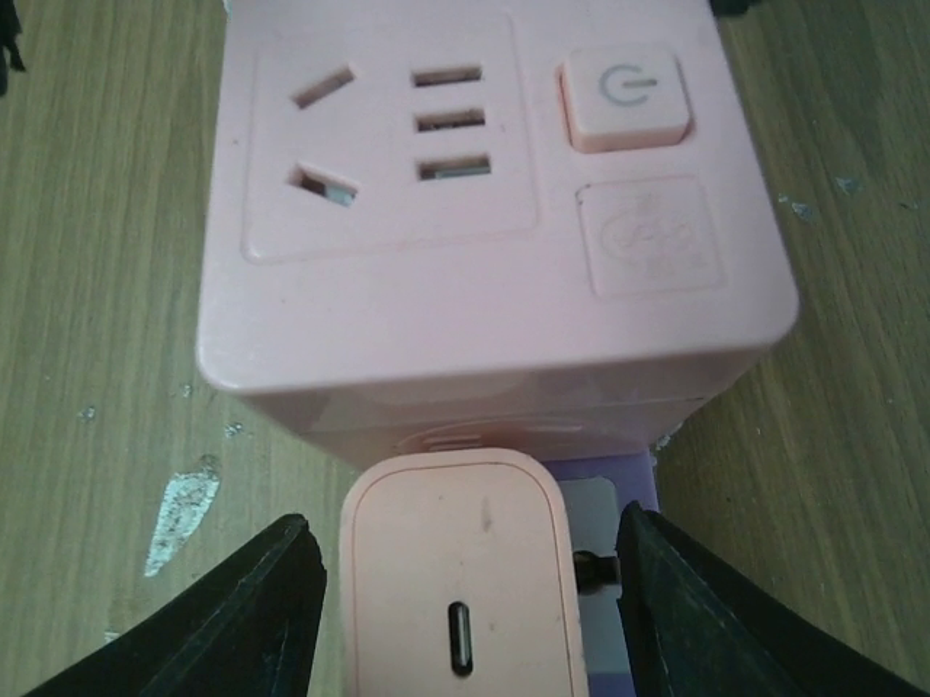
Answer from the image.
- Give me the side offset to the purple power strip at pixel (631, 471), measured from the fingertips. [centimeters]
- 3.1cm to the right
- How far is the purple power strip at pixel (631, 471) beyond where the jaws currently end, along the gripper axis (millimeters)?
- 15mm
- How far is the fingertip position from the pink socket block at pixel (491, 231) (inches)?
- 2.3in
